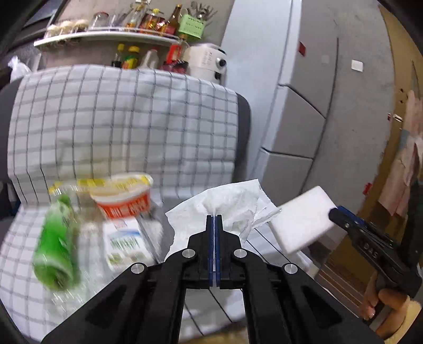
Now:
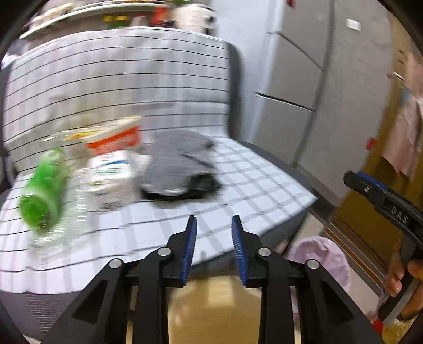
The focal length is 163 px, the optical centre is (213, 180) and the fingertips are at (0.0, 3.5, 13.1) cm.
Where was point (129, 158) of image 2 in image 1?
[142, 230]
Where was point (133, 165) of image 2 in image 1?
[147, 238]
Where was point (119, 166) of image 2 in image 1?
[133, 239]
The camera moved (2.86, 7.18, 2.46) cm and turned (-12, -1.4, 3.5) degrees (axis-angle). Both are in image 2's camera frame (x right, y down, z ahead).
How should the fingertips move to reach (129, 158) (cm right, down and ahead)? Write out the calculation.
Match in image 1: (142, 230)
Lens distortion: too large to triangulate
Depth ~ 23.5 cm
Right of the camera ~ -13.4 cm
Down from the camera ~ -3.4 cm
From the fingertips = (right, down, depth) - fingertips = (-13.4, -3.4, 23.5) - (0.0, 3.5, 13.1) = (-13.4, -6.9, 10.4) cm
Between the fingers? no
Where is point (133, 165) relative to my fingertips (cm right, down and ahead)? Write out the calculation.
Match in image 1: (147, 238)
Lens distortion: too large to triangulate
Depth ~ 22.5 cm
Right of the camera ~ -12.0 cm
Down from the camera ~ -2.3 cm
From the fingertips = (right, down, depth) - fingertips = (-12.0, -2.3, 22.5) - (0.0, 3.5, 13.1) = (-12.0, -5.8, 9.4) cm
Between the fingers? no
